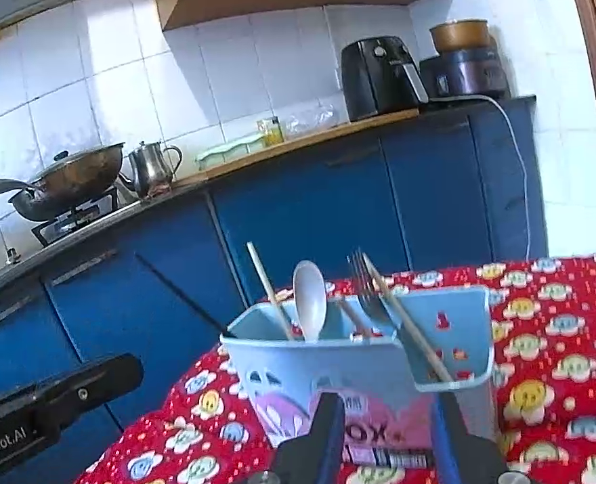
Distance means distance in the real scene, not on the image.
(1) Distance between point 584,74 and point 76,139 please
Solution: 1673 mm
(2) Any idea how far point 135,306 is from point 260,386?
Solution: 573 mm
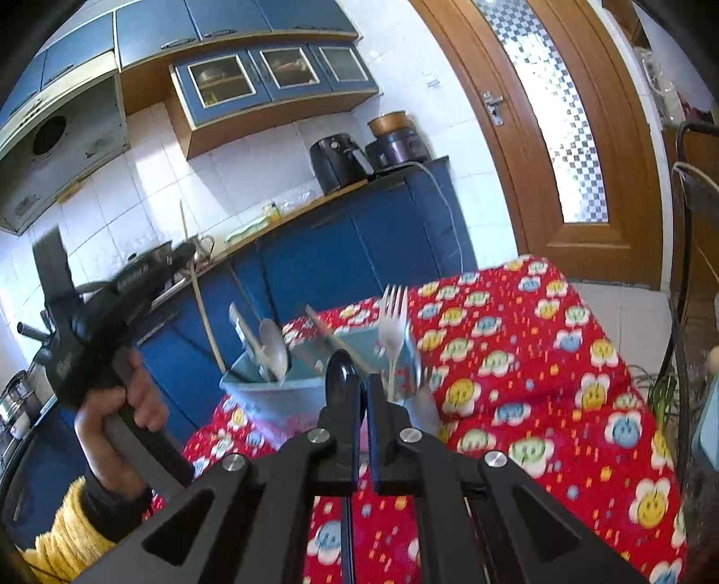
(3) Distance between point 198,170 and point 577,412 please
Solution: 1487 mm
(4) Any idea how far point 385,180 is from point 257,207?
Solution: 639 mm
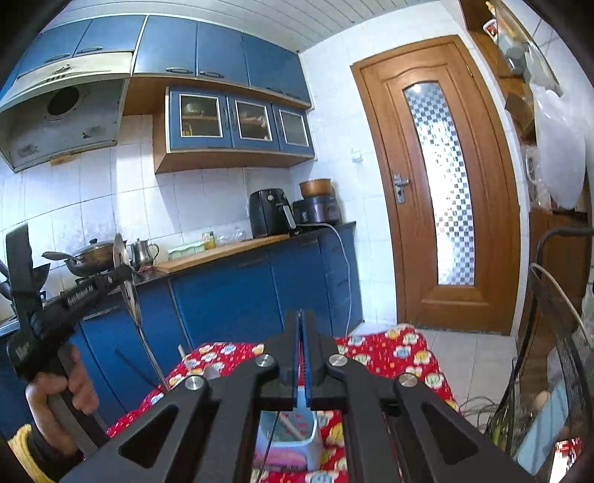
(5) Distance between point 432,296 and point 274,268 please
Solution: 1036 mm
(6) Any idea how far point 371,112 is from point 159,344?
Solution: 1713 mm
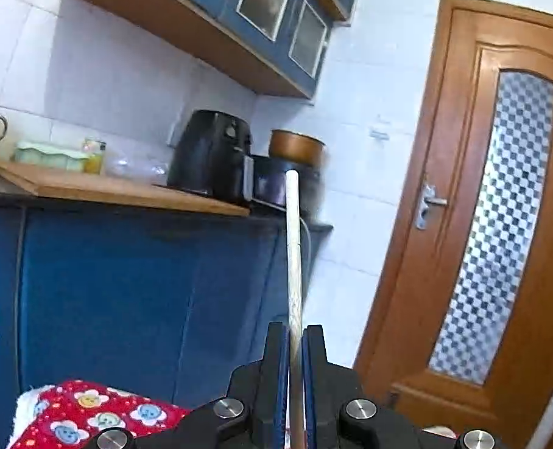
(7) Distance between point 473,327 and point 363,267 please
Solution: 519 mm
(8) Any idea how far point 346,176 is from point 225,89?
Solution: 653 mm
